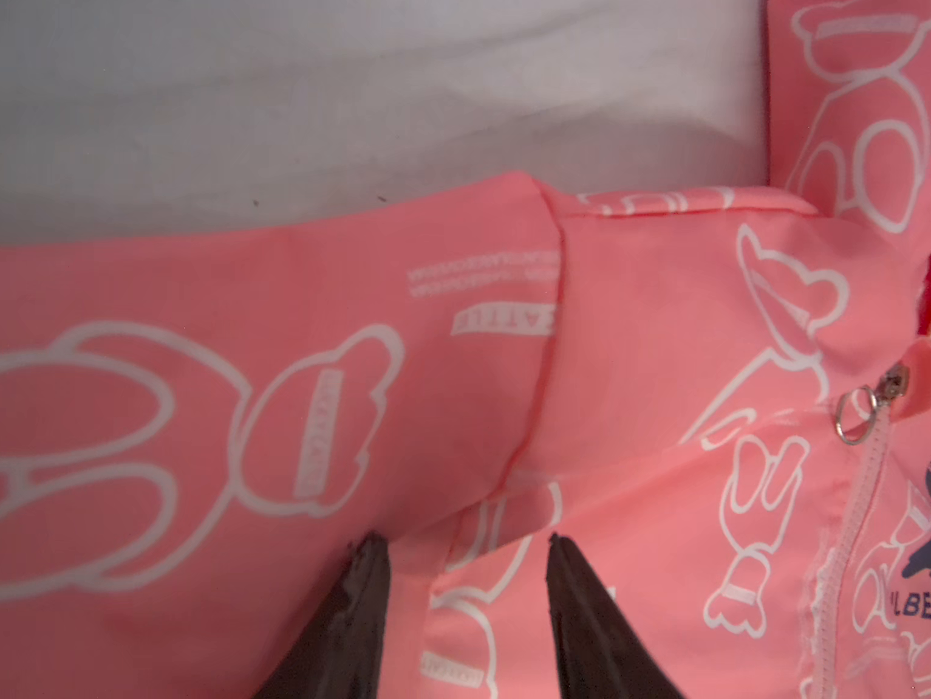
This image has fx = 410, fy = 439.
Query: Turned upside down, would this picture show the zipper located at x=829, y=614 on the gripper's right?
Result: no
Query: Because of the zipper located at x=829, y=614, which side of the frame is the safe lane, left or right?
Result: left
